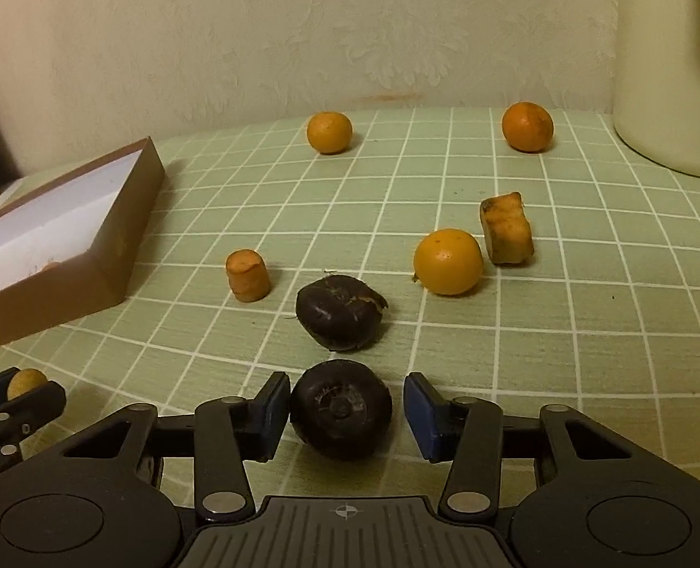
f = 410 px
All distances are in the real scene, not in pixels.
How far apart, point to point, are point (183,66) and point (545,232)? About 459 millimeters.
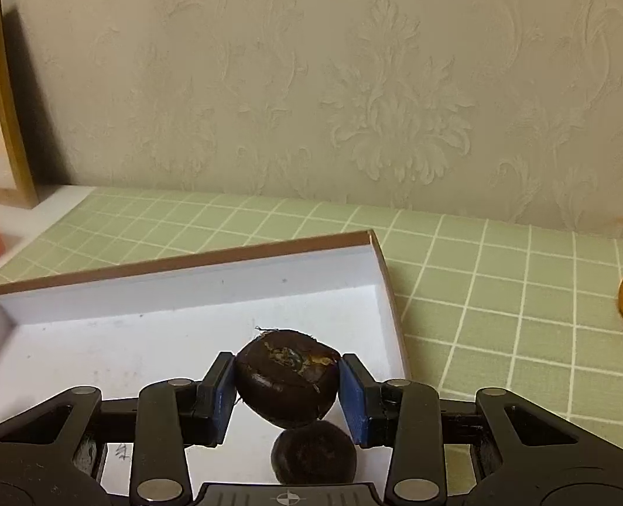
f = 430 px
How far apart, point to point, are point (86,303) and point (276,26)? About 287 millimeters.
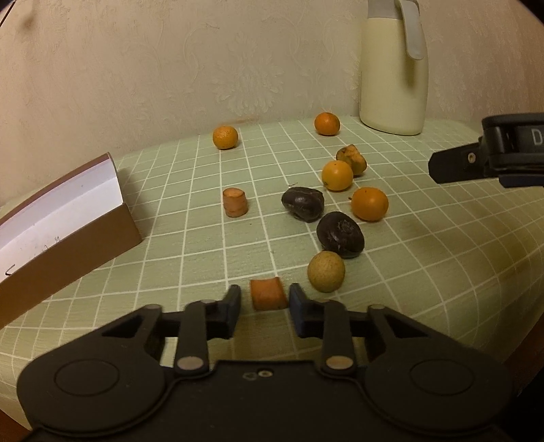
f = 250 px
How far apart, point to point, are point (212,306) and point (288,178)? About 220 millimeters.
